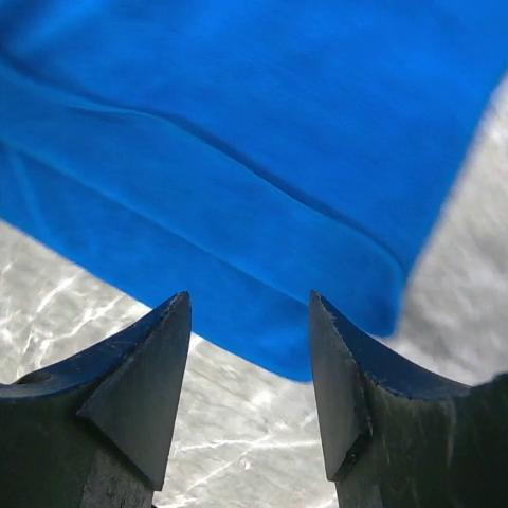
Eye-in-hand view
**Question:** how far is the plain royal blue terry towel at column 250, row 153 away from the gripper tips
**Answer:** 9.6 cm

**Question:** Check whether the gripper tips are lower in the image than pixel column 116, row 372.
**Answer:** no

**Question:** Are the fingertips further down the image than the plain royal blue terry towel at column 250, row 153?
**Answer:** yes

